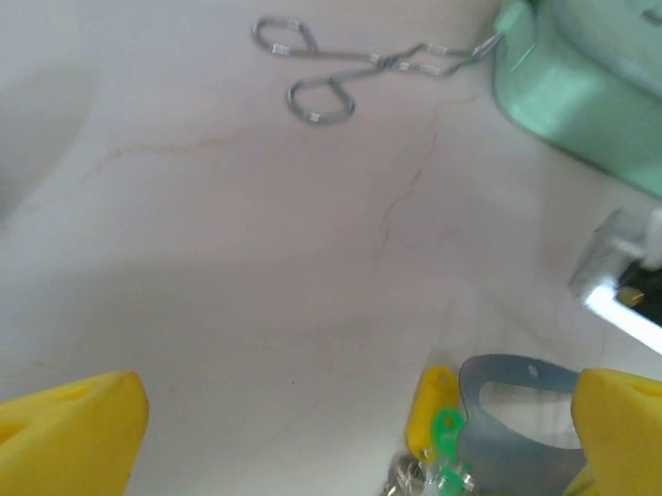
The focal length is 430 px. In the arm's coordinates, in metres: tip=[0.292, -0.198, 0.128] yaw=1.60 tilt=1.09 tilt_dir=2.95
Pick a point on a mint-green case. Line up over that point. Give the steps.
Mint-green case: pixel (615, 90)
Spot straight below the gripper: (259, 456)
Offset right in the picture ≈ 0.226 m
Offset up in the picture ≈ 0.247 m
Picture right, in the arm's axes = (cos(yaw), sin(yaw)) = (cos(1.60), sin(1.60)) = (-0.029, 1.000)
Picture up, in the arm's axes = (-sin(yaw), cos(yaw)) = (-1.000, -0.029)
Move = offset right * picture right + offset up * picture up = 0.226 * (-0.029, 1.000) + 0.247 * (-1.000, -0.029) = (-0.254, 0.219) m
Goal = tip + move = (0.292, -0.198) + (-0.254, 0.219) = (0.038, 0.021) m
Distance to move = sqrt((-0.254)^2 + 0.219^2) = 0.335 m
Already lined up (within 0.02 m)? 0.335 >= 0.02, so no
